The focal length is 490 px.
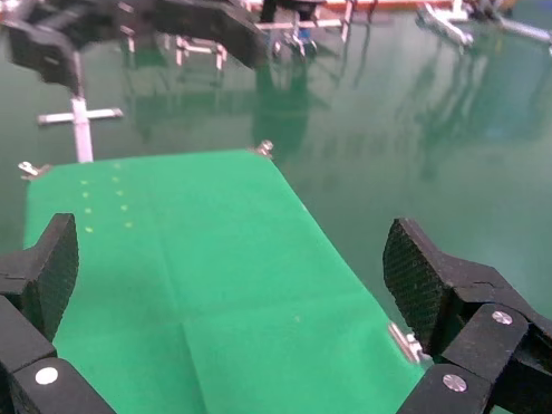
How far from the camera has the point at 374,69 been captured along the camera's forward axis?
3829 mm

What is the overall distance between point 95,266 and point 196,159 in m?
0.44

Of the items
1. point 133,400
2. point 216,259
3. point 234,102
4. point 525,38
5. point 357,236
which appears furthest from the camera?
point 525,38

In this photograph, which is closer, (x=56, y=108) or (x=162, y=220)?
(x=162, y=220)

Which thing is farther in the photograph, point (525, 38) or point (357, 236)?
point (525, 38)

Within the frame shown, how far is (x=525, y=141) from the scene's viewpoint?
9.858ft

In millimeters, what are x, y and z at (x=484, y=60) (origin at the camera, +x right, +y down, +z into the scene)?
(1594, -1137, 4025)

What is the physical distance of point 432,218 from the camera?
92.60 inches

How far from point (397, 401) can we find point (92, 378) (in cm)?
43.7

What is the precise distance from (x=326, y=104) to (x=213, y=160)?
7.168 feet

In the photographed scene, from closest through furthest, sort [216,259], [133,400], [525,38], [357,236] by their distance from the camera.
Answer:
[133,400], [216,259], [357,236], [525,38]

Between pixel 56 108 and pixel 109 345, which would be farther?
pixel 56 108

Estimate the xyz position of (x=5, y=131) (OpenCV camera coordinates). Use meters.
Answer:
(-1.515, -0.426, 2.528)

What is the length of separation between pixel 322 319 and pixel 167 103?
8.728ft

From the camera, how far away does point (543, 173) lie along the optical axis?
2729mm

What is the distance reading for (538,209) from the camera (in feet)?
8.08

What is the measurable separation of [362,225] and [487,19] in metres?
3.50

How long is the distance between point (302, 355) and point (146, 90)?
9.672 feet

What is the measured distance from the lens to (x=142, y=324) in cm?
77.6

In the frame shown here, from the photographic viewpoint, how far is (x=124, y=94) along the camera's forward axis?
3277 mm

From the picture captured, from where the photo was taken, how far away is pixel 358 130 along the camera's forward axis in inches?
118.50

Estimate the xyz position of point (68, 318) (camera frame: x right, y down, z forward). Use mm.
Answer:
(-344, 186, 768)

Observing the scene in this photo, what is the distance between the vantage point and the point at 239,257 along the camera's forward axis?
929 millimetres
